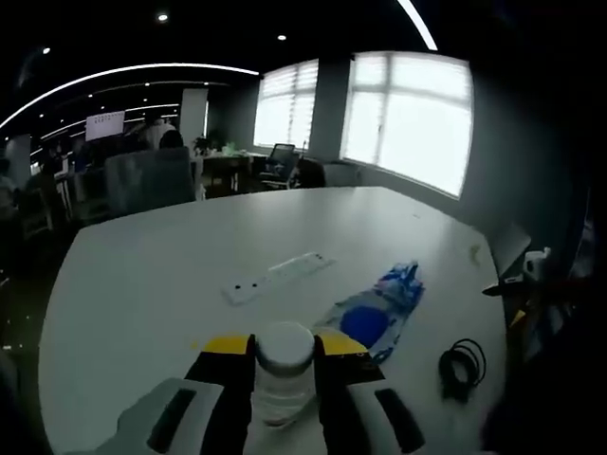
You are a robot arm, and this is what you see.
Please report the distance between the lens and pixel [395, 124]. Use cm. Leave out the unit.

193.7

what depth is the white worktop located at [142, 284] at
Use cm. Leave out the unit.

34.1

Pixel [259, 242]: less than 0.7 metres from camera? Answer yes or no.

yes

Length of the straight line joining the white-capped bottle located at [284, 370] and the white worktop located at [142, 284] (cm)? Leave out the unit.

42.2

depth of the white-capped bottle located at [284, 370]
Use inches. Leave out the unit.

3.3

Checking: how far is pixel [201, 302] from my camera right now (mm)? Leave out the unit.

332

